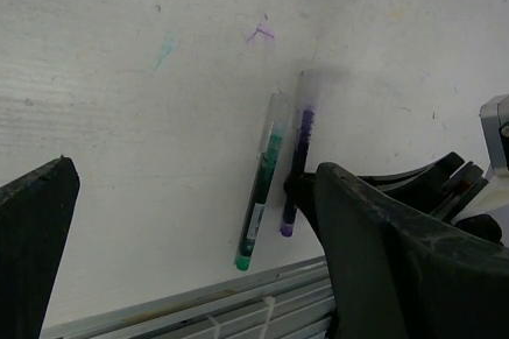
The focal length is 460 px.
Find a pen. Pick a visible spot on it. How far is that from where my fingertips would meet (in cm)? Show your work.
Where the fingertips would meet: at (192, 171), depth ≈ 14.9 cm
Pen: at (278, 112), depth ≈ 32.8 cm
Ahead = object depth - fingertip depth = 32.8 - 14.9 = 17.9 cm
Right of the fingertips ≈ 5.5 cm
Down from the fingertips ≈ -2.2 cm
Straight-line distance = sqrt(ahead^2 + right^2 + down^2) = sqrt(17.9^2 + 5.5^2 + (-2.2)^2) = 18.9 cm
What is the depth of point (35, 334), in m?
0.119
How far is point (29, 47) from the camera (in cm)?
20.0
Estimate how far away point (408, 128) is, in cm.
47.5
